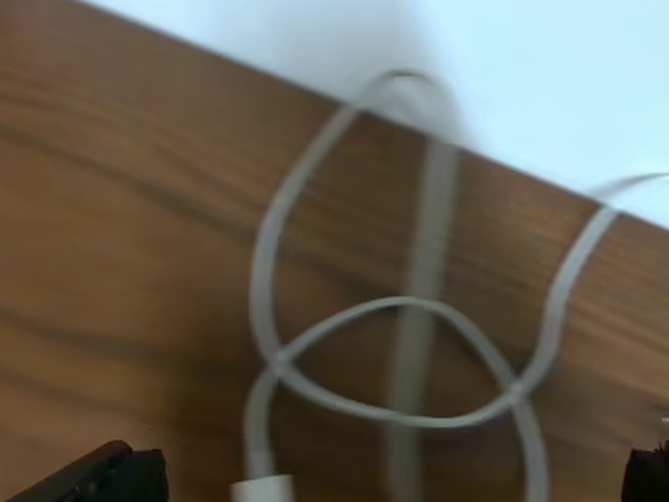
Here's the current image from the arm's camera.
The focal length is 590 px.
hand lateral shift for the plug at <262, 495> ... 0.04 meters left
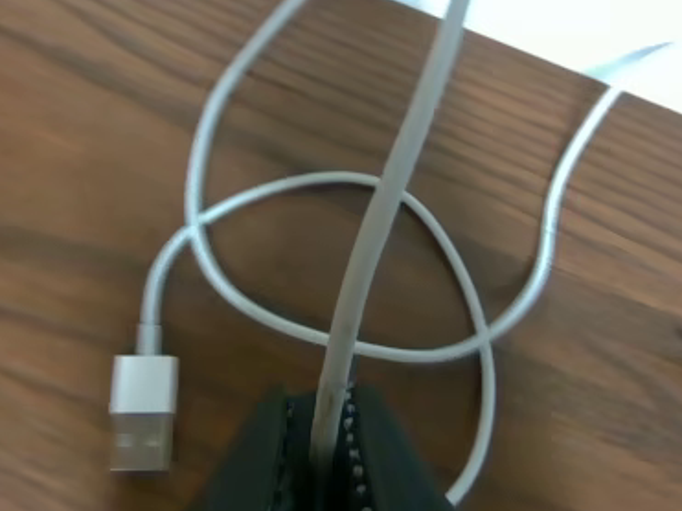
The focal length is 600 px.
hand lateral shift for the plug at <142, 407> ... 0.04 meters left
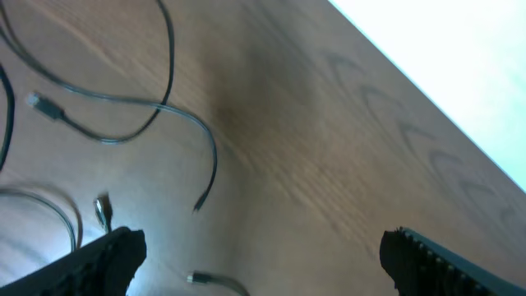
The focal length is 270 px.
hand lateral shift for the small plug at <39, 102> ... 0.28 meters left
